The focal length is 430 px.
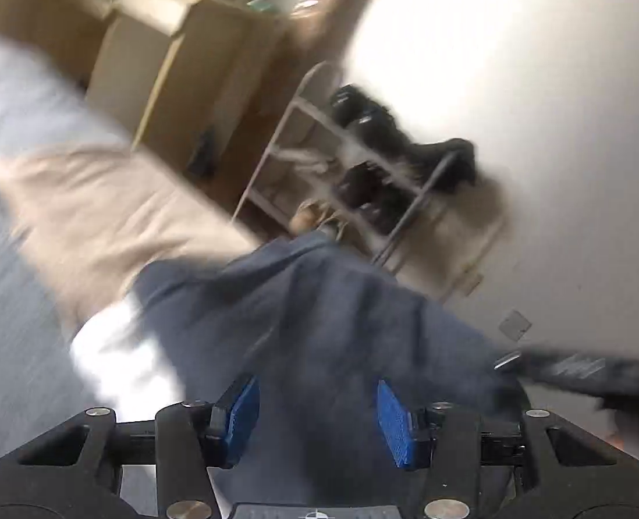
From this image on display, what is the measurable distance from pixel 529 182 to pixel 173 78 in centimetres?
98.4

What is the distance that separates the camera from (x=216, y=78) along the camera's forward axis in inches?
44.14

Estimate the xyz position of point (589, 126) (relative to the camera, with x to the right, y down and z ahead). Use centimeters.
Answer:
(72.2, -37.0, 98.0)

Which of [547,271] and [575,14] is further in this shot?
[547,271]

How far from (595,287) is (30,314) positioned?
4.343 feet

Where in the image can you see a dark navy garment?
[316, 320]

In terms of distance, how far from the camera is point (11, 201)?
0.212m

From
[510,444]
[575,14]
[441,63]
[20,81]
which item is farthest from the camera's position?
[441,63]

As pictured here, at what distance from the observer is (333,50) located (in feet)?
4.107

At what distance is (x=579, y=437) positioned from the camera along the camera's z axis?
0.081 m

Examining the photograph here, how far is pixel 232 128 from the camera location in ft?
4.262

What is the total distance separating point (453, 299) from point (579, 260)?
0.422m

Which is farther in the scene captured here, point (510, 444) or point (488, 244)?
point (488, 244)

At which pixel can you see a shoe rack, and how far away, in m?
[364,180], 1.168 m

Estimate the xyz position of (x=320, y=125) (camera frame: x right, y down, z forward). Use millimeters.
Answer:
(4, -394, 1255)

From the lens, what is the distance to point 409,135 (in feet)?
3.923

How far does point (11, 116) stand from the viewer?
9.70 inches

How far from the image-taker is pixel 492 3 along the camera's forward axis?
1.001m

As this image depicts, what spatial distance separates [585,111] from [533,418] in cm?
118.5
